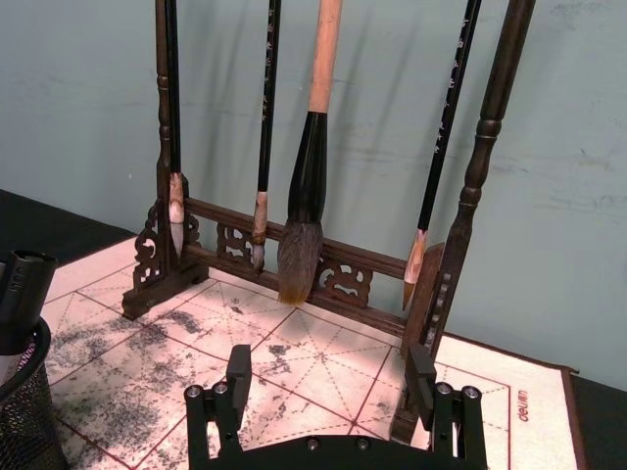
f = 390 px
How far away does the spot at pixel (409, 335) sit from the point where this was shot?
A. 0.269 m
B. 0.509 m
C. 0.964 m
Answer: A. 0.269 m
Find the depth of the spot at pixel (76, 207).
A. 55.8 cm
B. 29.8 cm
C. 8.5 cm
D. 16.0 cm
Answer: A. 55.8 cm
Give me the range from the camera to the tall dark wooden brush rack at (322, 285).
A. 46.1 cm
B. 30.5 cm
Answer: B. 30.5 cm
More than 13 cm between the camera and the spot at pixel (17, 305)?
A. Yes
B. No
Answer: A. Yes
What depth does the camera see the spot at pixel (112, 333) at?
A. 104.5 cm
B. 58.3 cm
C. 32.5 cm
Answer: C. 32.5 cm
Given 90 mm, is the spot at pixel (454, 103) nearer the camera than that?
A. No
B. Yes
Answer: A. No
